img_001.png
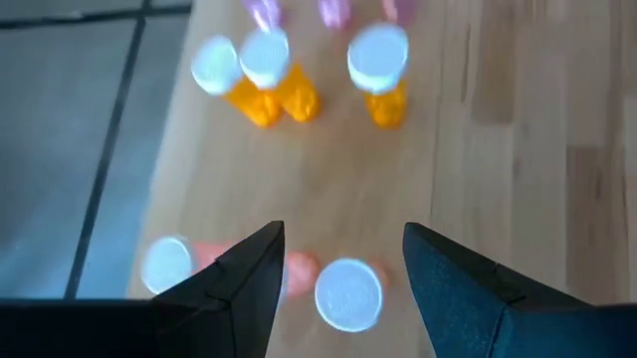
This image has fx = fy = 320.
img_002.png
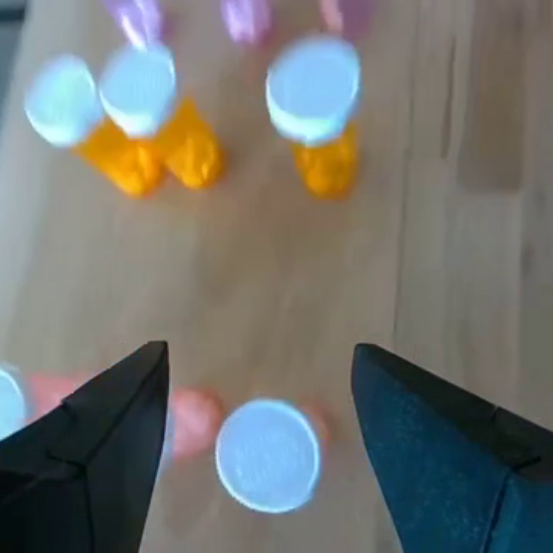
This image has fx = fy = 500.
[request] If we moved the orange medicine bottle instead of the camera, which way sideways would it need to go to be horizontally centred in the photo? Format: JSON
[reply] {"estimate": "right"}
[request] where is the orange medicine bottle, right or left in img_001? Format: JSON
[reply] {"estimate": "left"}
